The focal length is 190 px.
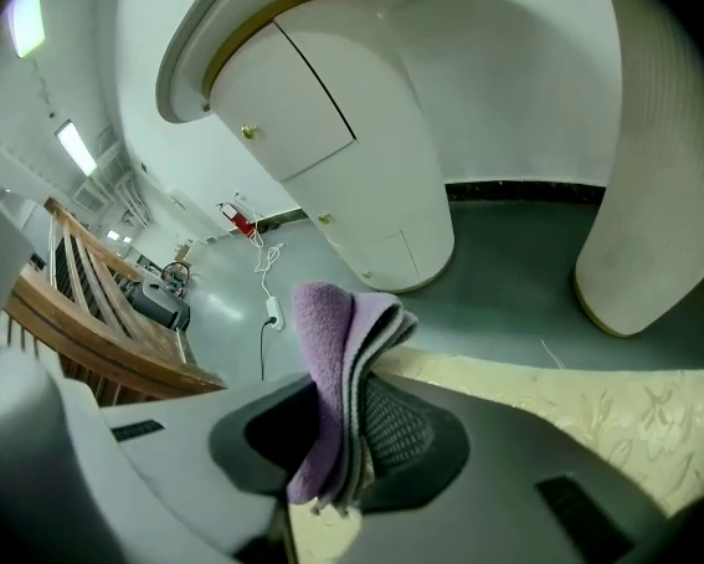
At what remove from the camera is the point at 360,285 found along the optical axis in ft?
2.550

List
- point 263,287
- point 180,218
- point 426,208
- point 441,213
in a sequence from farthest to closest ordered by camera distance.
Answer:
point 180,218, point 263,287, point 441,213, point 426,208

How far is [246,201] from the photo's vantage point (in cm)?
151.2

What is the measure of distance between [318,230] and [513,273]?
105.5 cm

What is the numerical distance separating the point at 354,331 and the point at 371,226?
34.4 centimetres

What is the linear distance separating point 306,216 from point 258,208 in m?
0.554

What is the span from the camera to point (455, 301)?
53.4 cm

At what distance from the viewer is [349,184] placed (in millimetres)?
322

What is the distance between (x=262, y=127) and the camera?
23.6 centimetres

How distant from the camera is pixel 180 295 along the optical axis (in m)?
2.410

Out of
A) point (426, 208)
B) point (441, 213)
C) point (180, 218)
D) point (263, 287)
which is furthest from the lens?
point (180, 218)

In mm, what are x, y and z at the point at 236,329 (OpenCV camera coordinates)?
(-725, 306, 1044)

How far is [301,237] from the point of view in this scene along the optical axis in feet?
4.138

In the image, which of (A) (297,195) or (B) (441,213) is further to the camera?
(B) (441,213)

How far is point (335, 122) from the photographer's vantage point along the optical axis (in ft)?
0.767

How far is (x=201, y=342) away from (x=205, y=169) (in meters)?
1.531

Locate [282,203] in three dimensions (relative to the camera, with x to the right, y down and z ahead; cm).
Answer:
(-53.4, -61.4, 133.0)

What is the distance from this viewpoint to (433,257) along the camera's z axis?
20.53 inches

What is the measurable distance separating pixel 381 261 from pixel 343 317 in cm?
41.7

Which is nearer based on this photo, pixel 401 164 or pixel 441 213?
pixel 401 164

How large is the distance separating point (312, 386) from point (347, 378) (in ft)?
0.058

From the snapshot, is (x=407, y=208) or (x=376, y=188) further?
(x=407, y=208)

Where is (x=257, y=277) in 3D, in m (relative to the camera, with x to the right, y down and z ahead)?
(-0.690, -0.031, 1.276)
